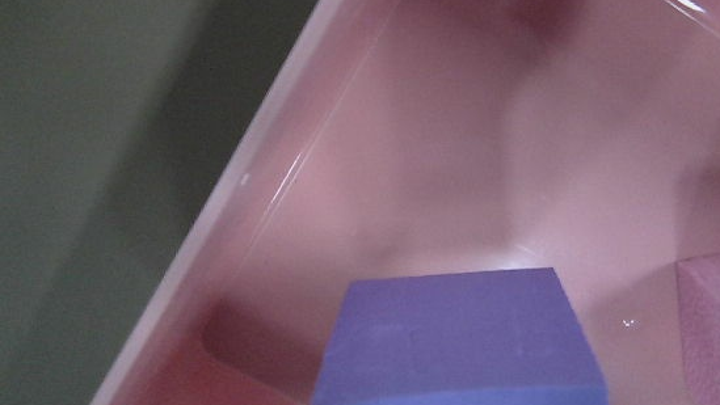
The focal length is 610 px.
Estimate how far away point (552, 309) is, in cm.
14.1
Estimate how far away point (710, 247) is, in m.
0.248
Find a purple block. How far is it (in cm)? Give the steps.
Location: (459, 367)
Edges: (321, 367), (598, 367)
Apparent size = 598 - 321 = 277 px
Real size: about 5.6 cm
Distance from the camera = focal length * real size / apparent size = 610 * 5.6 / 277 = 12.3 cm
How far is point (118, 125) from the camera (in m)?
0.241
